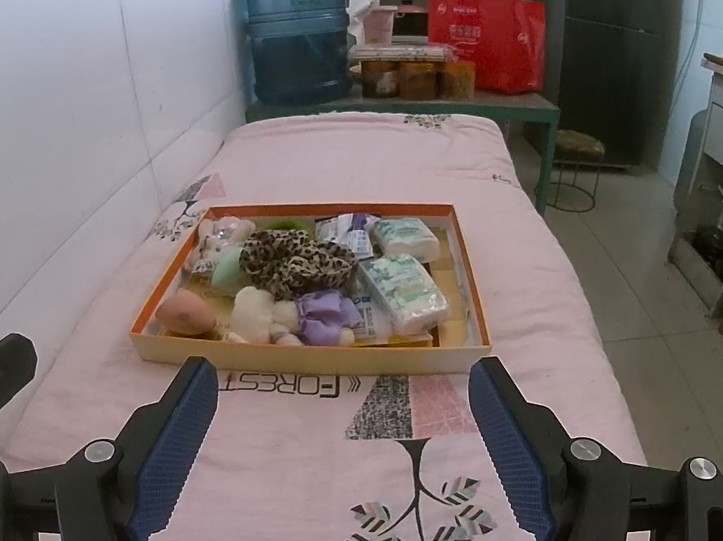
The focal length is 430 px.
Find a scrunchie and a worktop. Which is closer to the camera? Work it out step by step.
Scrunchie: pixel (295, 263), depth ≈ 35.6 cm
Worktop: pixel (522, 110), depth ≈ 98.6 cm
Comparison: 35.6 < 98.6
Closer to the camera: scrunchie
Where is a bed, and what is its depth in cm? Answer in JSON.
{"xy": [283, 504], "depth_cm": 24.3}
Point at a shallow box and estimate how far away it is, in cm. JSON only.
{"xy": [312, 354], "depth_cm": 32.0}
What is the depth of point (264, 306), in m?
0.350
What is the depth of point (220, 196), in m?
0.623
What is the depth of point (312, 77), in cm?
103.5
